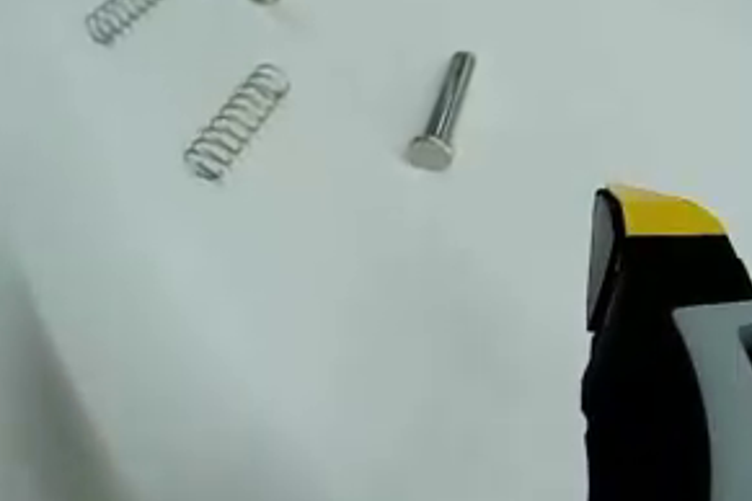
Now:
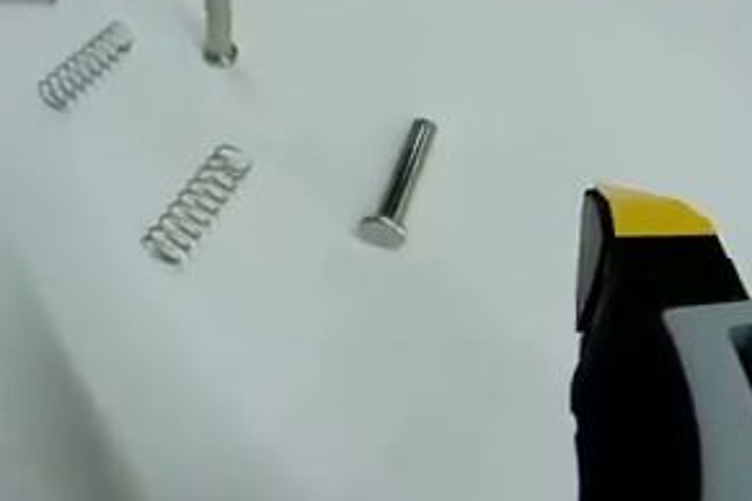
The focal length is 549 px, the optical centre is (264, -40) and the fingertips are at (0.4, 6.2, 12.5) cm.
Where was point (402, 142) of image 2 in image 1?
[444, 70]
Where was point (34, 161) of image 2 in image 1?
[76, 95]
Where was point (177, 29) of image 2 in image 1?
out of view
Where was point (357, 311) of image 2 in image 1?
[400, 234]
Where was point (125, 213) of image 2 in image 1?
[169, 136]
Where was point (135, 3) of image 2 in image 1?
out of view
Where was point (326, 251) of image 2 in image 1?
[370, 170]
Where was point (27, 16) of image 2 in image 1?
out of view
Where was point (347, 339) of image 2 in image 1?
[395, 255]
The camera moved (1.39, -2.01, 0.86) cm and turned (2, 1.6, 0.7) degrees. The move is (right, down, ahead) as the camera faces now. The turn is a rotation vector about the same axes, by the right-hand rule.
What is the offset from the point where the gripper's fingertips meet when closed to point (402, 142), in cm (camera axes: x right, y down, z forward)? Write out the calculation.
Match in image 1: (444, 70)
Lens distortion: too large to triangulate
Depth by eye ≈ 22.1 cm
Right of the camera ≈ 5.9 cm
Down from the camera ≈ 7.8 cm
From the fingertips = (right, down, depth) - fingertips = (5.9, 7.8, 22.1) - (0.4, 6.2, 12.5) = (5.5, 1.6, 9.6) cm
Between the fingers? no
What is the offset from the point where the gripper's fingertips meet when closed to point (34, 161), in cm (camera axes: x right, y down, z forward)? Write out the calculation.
Match in image 1: (76, 95)
Lens distortion: too large to triangulate
Depth by eye ≈ 20.7 cm
Right of the camera ≈ -9.7 cm
Down from the camera ≈ 8.5 cm
From the fingertips = (right, down, depth) - fingertips = (-9.7, 8.5, 20.7) - (0.4, 6.2, 12.5) = (-10.1, 2.3, 8.2) cm
Between the fingers? no
